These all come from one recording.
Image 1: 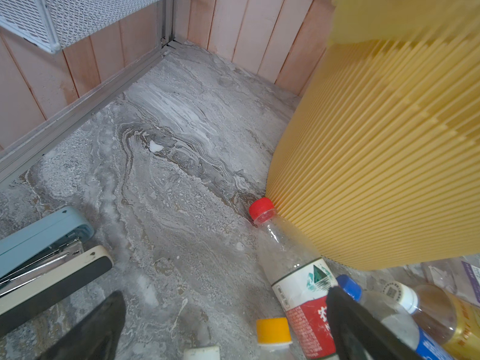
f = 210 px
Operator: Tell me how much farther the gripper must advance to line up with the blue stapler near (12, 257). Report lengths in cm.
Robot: Approximately 6.6 centimeters
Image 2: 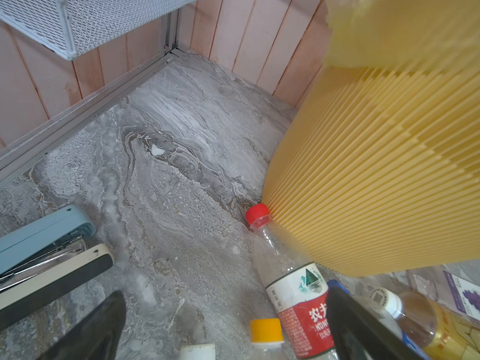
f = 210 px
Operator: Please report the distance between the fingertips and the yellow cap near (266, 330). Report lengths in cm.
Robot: Approximately 13.1 centimeters
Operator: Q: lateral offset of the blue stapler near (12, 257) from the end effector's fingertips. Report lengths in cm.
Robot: 17.7 centimeters to the left
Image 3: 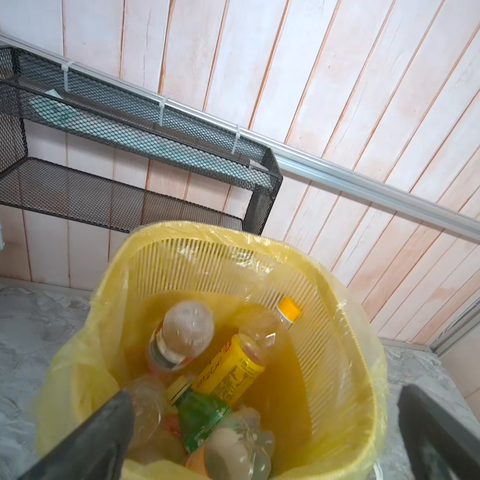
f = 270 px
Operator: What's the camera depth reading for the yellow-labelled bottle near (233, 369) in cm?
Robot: Approximately 34.8 centimeters
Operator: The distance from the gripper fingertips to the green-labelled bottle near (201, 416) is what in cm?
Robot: Approximately 28.4 centimeters
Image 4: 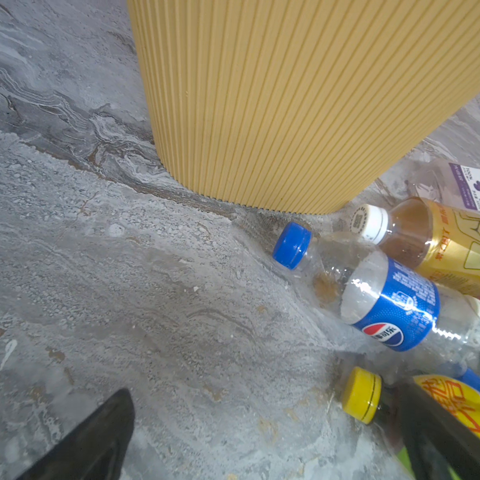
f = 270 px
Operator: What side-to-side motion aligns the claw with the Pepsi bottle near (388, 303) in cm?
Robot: 8.2 centimeters to the right
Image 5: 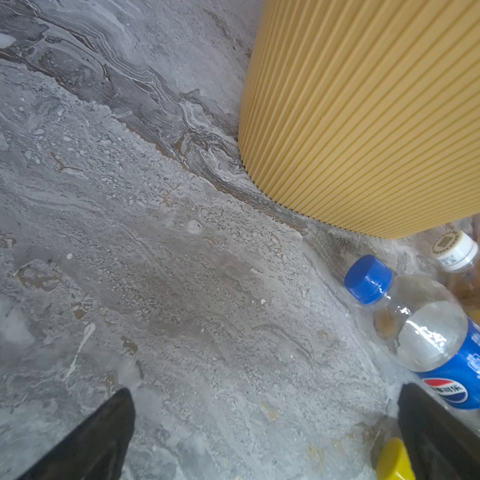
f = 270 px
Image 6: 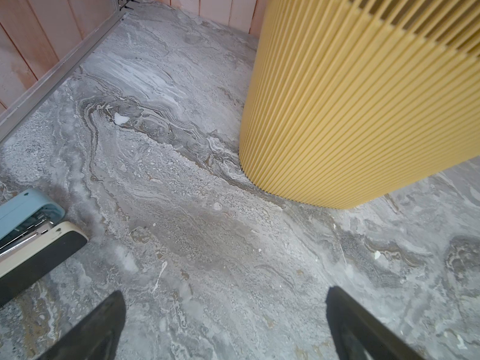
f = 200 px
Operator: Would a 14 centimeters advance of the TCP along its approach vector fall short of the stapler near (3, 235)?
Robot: No
